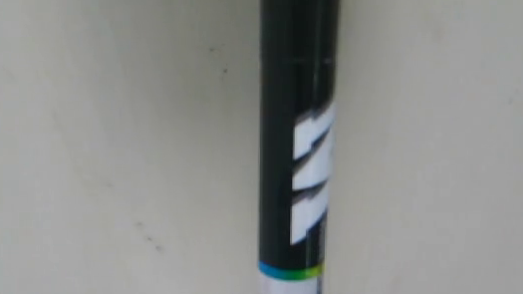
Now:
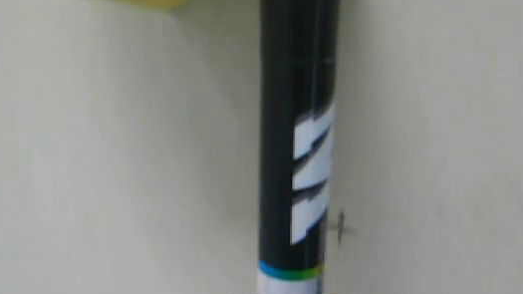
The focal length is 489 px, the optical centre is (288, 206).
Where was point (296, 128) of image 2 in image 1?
moved
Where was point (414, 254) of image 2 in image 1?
out of view
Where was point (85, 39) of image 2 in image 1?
out of view
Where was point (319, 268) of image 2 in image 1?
moved
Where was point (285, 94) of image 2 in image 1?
moved
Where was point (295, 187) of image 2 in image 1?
moved
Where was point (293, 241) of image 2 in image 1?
moved
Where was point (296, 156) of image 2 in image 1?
moved
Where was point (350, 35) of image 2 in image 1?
out of view
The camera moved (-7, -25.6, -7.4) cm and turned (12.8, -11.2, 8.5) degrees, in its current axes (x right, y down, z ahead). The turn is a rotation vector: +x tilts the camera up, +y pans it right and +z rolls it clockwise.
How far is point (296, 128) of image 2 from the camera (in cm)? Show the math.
Same point in image 1: it moved, so can't triangulate
Depth ≈ 8.6 cm
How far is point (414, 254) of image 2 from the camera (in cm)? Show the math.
Same point in image 1: out of view, so can't triangulate
Depth ≈ 15.1 cm
